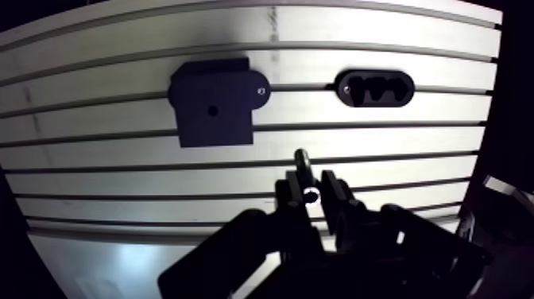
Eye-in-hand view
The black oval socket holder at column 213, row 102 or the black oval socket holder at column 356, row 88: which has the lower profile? black oval socket holder at column 356, row 88
